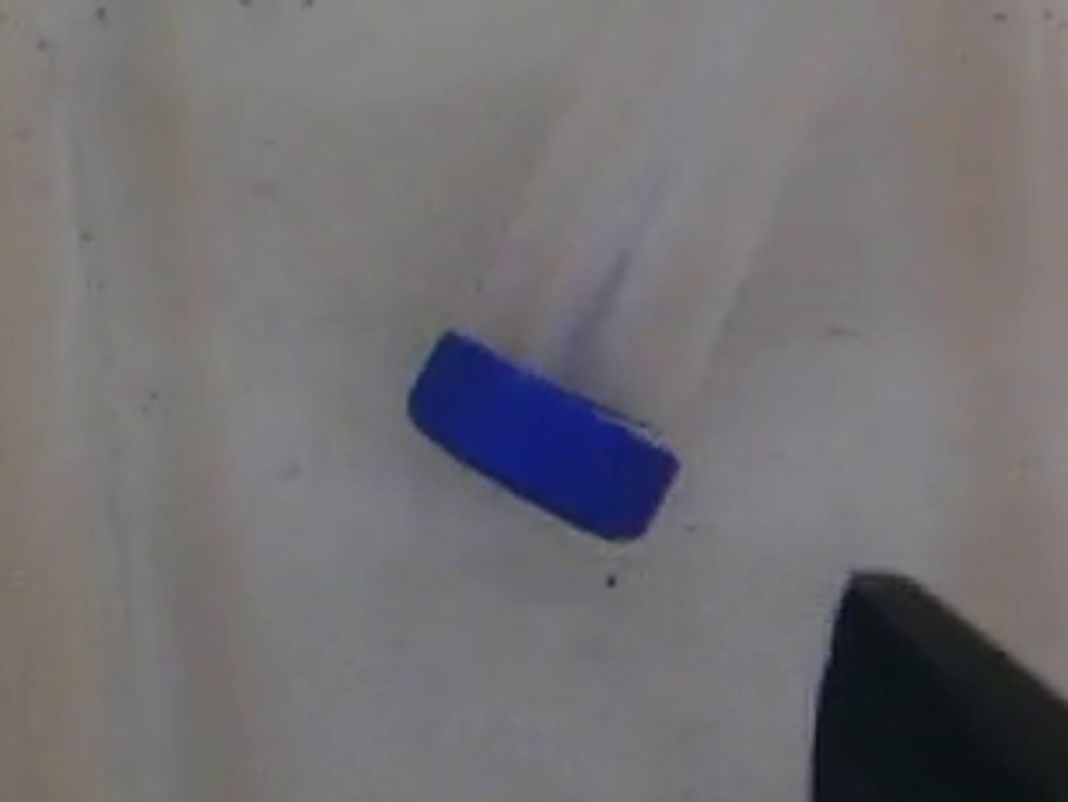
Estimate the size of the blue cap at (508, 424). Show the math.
True size ≈ 3.3 cm
Edge pixels: (417, 377), (659, 503)
Size in the image = √((659 - 417)² + (503 - 377)²) = 273 px
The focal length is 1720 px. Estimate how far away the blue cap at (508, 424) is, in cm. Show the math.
Depth = focal length · true size / size in the image = 1720 · 3.3 / 273 = 20.8 cm
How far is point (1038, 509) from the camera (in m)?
0.231
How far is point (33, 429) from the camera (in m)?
0.239
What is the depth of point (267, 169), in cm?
23.9
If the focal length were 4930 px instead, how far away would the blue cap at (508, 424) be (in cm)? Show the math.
Depth = focal length · true size / size in the image = 4930 · 3.3 / 273 = 59.6 cm
